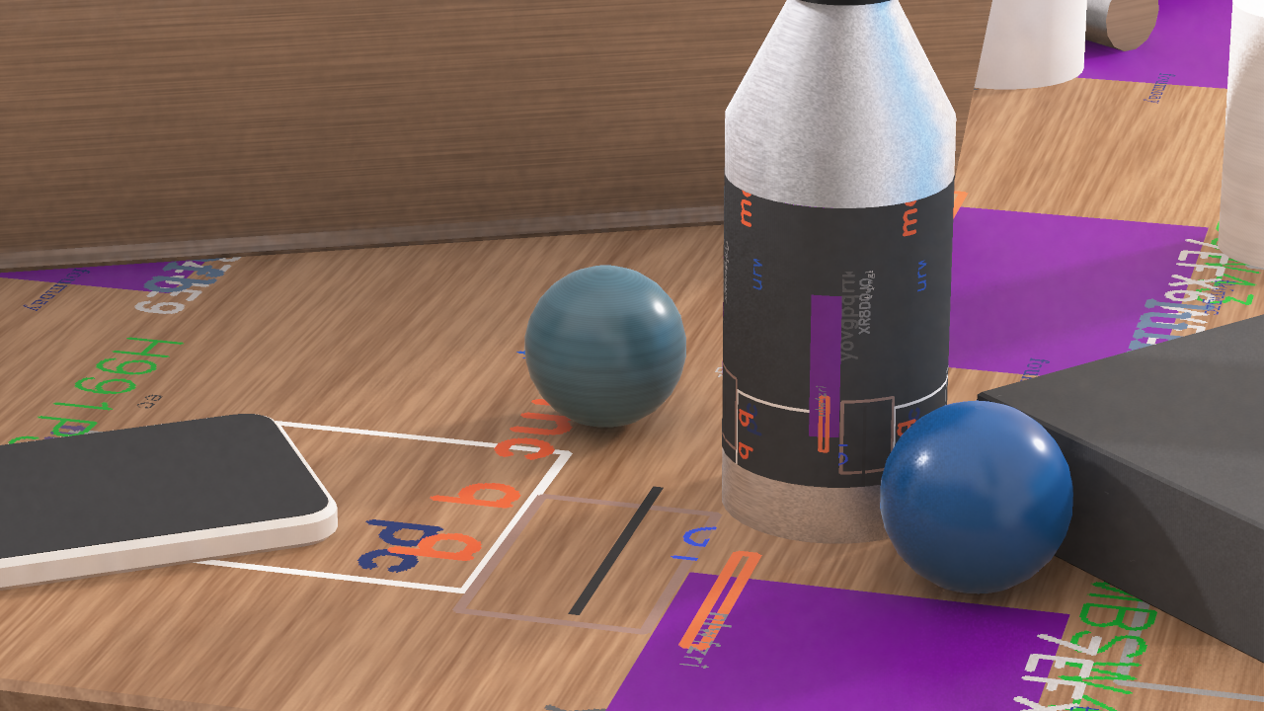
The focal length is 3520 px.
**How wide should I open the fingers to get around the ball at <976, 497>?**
About 4.5 centimeters across.

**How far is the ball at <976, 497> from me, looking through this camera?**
Somewhere near 81.0 centimeters.

